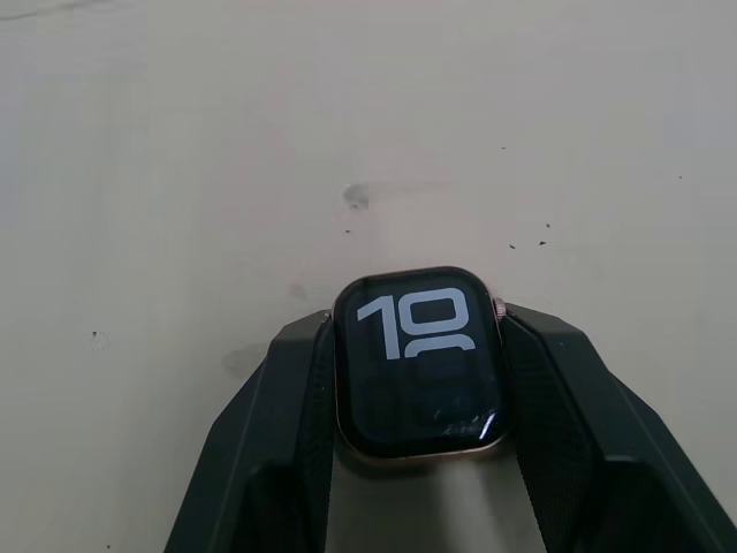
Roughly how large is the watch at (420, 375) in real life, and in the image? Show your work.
Real size ≈ 3.7 cm
Opposite edges: (413, 271), (427, 461)
Apparent size = √((427 - 413)² + (461 - 271)²) = 191 px
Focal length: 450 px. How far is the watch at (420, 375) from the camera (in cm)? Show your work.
Distance from the camera = focal length × real size / apparent size = 450 × 3.7 / 191 = 8.7 cm
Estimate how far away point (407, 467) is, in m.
0.090
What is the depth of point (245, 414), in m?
0.065
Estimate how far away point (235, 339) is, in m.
0.108
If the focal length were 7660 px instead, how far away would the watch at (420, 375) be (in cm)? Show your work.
Distance from the camera = focal length × real size / apparent size = 7660 × 3.7 / 191 = 148.4 cm
